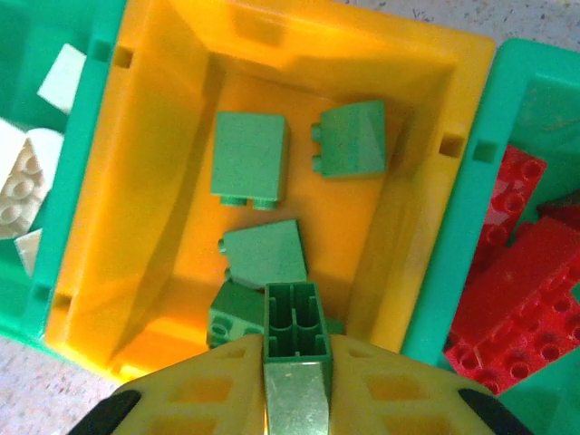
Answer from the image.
Q: What's the camera's distance to the green brick seen at (293, 328)? (in millimetres)
A: 90 millimeters.
Q: How far is the green brick seen at (293, 328) located from the spot at (207, 46)? (in millimetres)
A: 131 millimeters.
Q: What depth would a depth sensor at the camera report for the spot at (130, 328)? (in millimetres)
A: 171 millimeters.
Q: Distance of the spot at (338, 374) from the lens? (in millimetres)
A: 71 millimeters.
